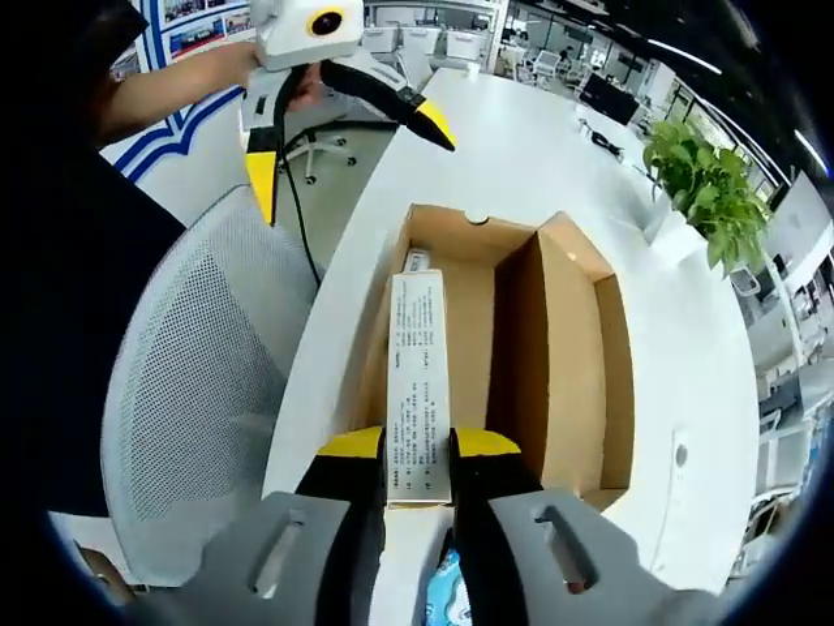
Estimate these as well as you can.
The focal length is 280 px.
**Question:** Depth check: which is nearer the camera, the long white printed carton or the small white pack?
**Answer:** The long white printed carton.

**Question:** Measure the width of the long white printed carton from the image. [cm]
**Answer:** Approximately 2.9 cm.

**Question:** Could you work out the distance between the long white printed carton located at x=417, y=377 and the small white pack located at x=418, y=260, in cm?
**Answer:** Approximately 22.5 cm.

